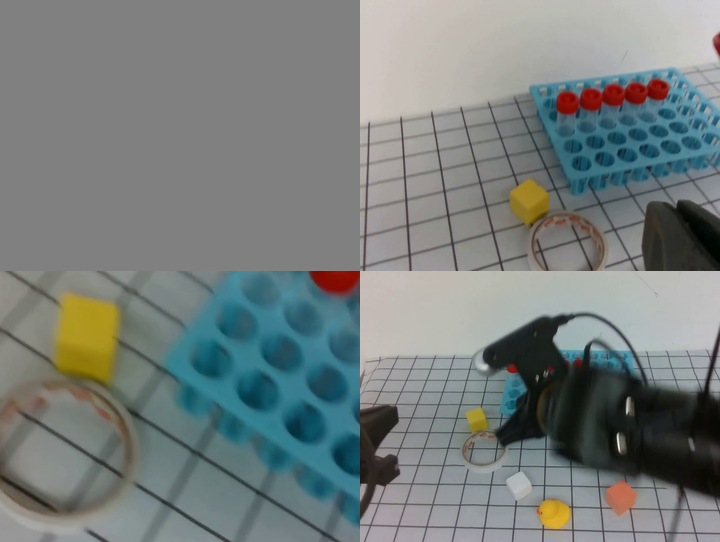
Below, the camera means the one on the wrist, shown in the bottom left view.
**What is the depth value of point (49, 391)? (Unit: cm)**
36.0 cm

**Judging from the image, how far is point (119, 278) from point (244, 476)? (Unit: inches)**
7.0 in

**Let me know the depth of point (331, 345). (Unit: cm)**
37.4 cm

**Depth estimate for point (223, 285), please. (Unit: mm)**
370 mm

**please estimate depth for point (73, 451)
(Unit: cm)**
34.9 cm

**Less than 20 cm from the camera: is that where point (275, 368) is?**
no

